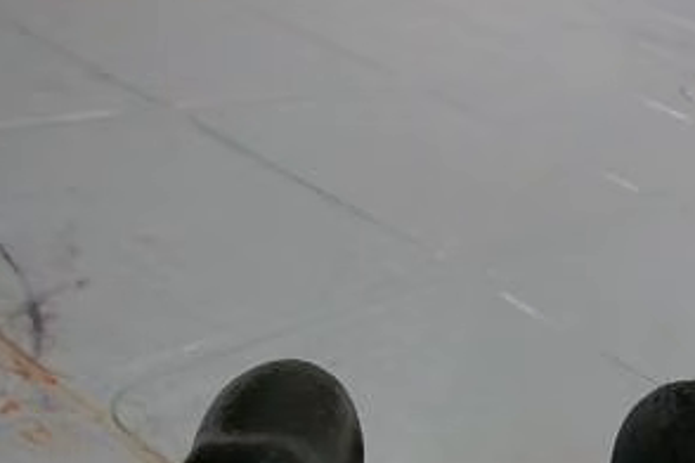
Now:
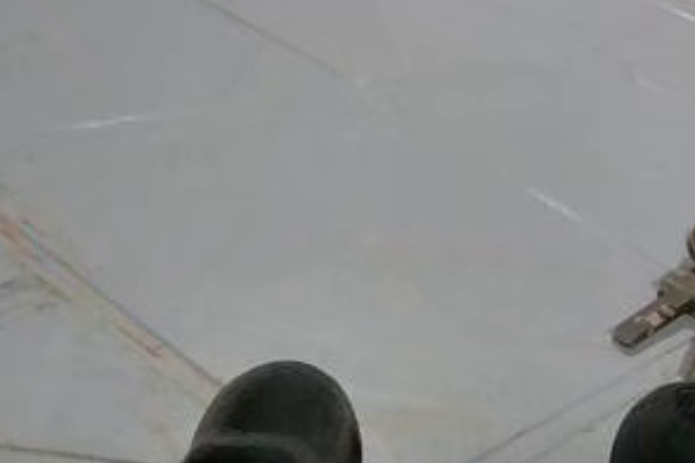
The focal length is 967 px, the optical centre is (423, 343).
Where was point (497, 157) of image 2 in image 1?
[589, 331]
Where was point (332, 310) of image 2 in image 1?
out of view
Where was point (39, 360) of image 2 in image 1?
out of view
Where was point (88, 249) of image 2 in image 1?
out of view
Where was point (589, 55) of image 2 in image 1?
[649, 197]
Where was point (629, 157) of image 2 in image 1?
out of view
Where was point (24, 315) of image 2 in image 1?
out of view
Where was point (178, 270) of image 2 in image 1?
out of view
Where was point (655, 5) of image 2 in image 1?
out of view
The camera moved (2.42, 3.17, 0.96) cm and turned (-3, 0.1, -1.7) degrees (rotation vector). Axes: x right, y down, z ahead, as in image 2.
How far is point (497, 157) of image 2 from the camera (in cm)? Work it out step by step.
Same point in image 1: (589, 331)
Lens distortion: small
Without the rotation = (589, 331) rotated by (3, -0.1, 1.7) degrees = (589, 285)
Shift in y = 285 - 157 = 128 px
Pixels from centre = 285 - 343 = -58 px
Depth = (focal length * move down - pixels from centre * move ahead) / shift = (967 * 3.17 - (-58) * 0.96) / 128 = (3065.39 - (-55.68)) / 128 = 3121.07 / 128 = 24.4 cm
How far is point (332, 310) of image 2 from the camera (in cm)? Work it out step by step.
Same point in image 1: out of view, so can't triangulate
Depth by eye: about 17.1 cm
